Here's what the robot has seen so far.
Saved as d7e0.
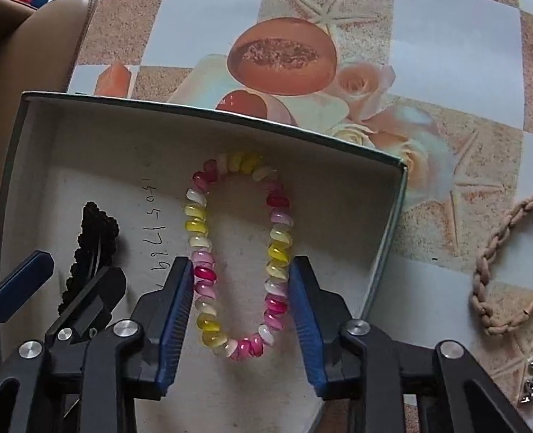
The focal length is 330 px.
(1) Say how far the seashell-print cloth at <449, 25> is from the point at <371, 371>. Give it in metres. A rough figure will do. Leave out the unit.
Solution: 0.14
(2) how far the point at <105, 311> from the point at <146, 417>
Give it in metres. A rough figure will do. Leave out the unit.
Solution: 0.08
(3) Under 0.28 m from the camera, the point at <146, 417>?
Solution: Yes
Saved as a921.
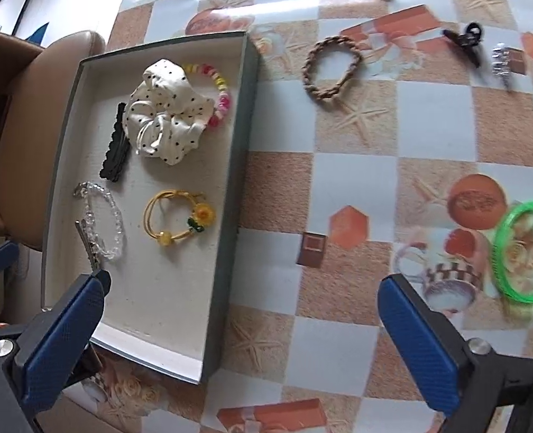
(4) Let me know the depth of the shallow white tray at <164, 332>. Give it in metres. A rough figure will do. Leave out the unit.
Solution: 0.28
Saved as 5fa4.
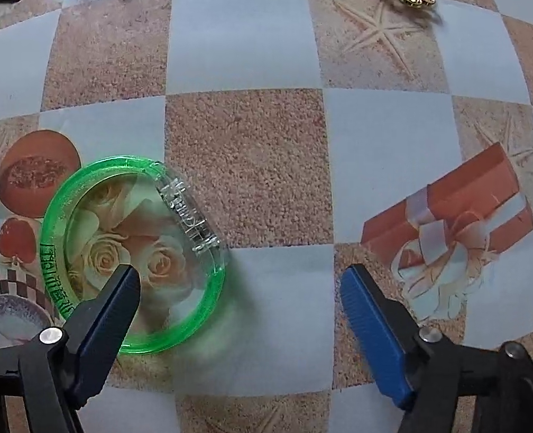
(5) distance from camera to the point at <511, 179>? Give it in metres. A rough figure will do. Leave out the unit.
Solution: 0.13
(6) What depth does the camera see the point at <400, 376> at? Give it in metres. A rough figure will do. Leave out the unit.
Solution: 0.07
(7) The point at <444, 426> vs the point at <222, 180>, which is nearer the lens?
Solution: point at <444, 426>
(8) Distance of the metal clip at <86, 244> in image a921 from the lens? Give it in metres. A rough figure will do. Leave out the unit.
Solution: 0.29
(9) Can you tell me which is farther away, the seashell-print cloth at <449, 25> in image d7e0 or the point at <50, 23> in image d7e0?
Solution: point at <50, 23> in image d7e0
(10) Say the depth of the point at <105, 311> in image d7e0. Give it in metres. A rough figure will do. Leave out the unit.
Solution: 0.13
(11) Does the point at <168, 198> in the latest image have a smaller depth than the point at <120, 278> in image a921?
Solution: Yes
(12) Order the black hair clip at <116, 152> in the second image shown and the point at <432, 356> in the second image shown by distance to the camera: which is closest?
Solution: point at <432, 356> in the second image shown
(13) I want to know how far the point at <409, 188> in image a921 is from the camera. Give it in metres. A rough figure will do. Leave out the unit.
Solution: 0.23
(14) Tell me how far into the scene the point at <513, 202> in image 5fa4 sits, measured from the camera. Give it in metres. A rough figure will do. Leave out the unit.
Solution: 0.13
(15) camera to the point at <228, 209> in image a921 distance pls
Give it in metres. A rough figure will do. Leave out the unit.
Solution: 0.24
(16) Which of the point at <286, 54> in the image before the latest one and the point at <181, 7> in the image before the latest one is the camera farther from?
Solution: point at <181, 7> in the image before the latest one
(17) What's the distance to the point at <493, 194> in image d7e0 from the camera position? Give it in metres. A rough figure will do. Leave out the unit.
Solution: 0.11
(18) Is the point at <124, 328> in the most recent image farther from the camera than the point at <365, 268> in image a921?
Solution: No
